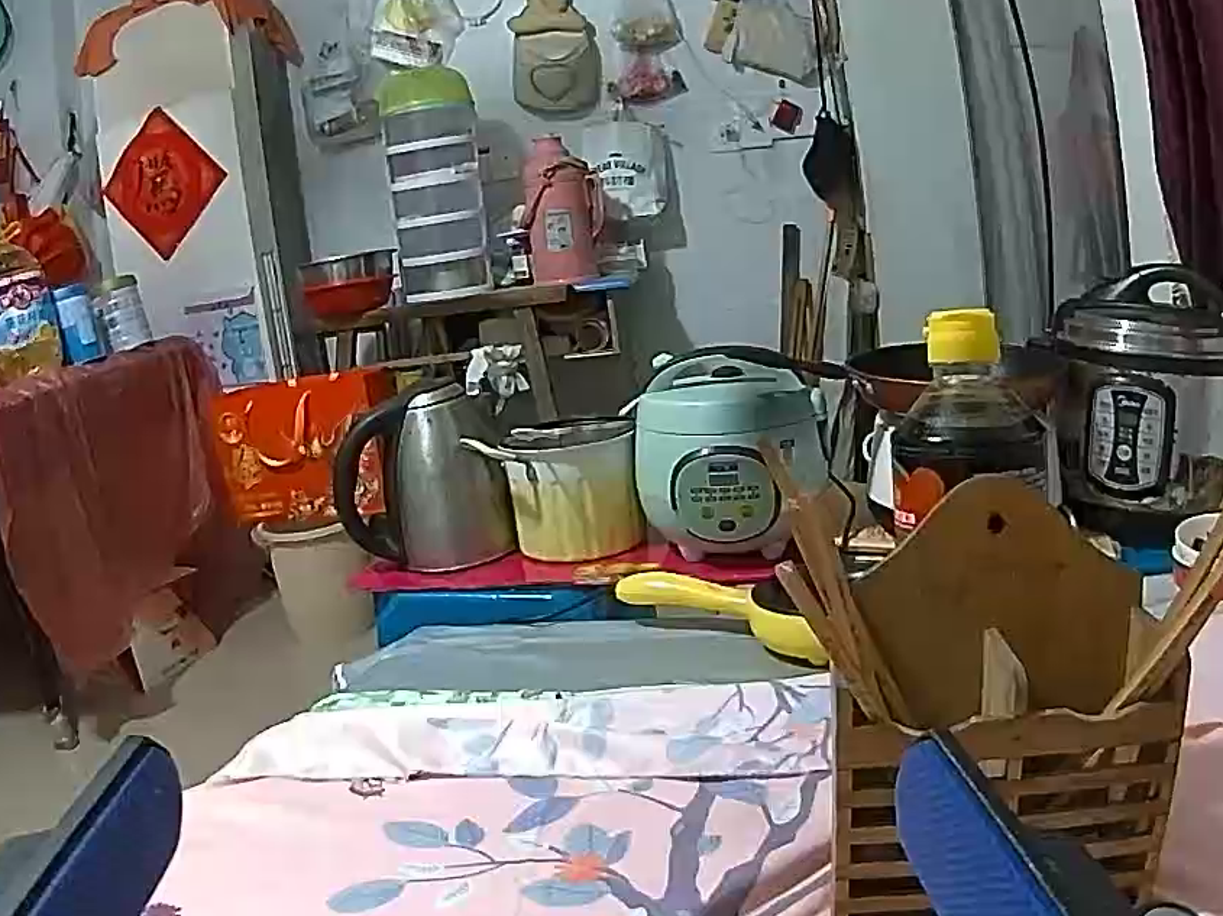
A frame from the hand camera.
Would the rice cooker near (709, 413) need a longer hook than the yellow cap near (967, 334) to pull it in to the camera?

yes

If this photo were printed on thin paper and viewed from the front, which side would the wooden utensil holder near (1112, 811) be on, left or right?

right

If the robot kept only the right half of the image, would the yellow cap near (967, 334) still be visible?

yes

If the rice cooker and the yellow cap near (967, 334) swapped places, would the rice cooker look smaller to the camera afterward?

no

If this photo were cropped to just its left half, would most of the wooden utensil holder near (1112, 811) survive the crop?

no

